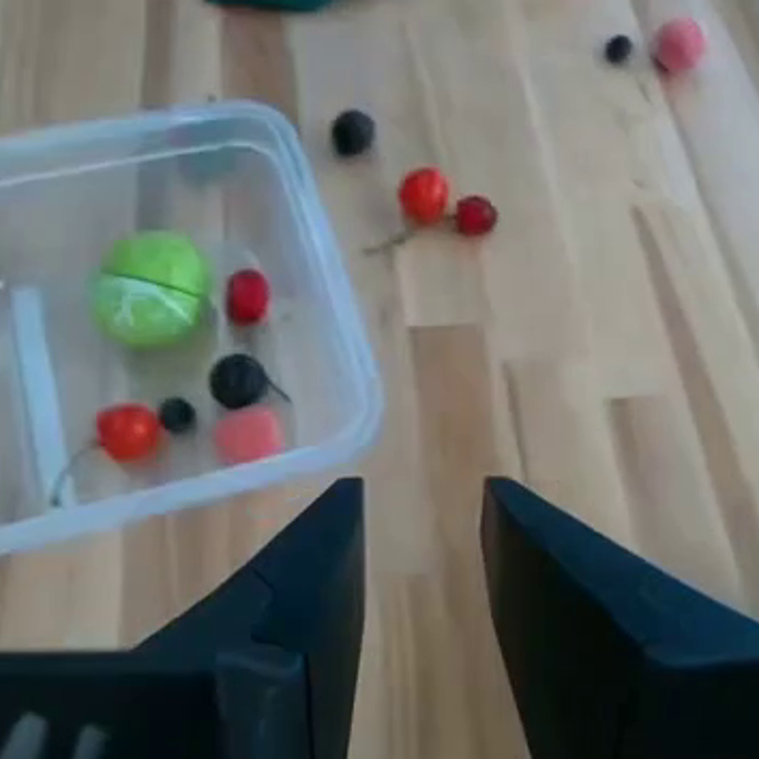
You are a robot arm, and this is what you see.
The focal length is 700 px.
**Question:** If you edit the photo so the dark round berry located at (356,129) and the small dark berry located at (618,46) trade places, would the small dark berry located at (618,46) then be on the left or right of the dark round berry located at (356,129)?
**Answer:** Left

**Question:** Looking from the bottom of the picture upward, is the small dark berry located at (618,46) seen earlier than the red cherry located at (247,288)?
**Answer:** No

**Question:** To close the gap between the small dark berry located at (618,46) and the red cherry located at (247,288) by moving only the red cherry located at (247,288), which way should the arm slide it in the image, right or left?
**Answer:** Right

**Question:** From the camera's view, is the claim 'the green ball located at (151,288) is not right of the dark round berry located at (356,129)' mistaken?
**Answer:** No

